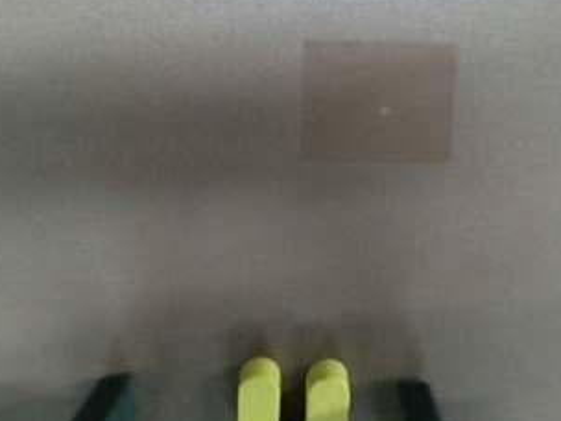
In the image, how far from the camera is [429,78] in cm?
13.8

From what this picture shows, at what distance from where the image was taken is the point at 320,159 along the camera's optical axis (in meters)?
0.143

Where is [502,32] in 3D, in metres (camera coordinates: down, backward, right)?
(-0.035, -0.135, 0.043)

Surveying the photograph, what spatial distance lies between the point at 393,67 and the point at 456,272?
0.045 meters

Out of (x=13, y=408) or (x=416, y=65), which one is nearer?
(x=416, y=65)

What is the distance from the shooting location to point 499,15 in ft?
0.440

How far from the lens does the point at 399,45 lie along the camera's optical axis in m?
0.136

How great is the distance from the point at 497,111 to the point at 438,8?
2.4 centimetres

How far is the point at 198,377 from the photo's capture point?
157 millimetres

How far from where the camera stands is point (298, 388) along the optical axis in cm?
15.7

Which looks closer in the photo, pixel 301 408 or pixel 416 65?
pixel 416 65

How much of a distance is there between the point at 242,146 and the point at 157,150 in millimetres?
17

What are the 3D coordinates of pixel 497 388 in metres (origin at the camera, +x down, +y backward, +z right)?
(0.039, -0.156, 0.047)

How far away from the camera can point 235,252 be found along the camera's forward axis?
0.149 meters

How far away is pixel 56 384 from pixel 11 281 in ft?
0.081

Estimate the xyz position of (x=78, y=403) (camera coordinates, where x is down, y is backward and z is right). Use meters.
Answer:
(0.041, -0.158, -0.043)

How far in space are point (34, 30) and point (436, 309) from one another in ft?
0.323

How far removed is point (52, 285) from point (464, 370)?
89 mm

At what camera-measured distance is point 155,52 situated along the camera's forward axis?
137 millimetres

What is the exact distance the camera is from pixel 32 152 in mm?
143
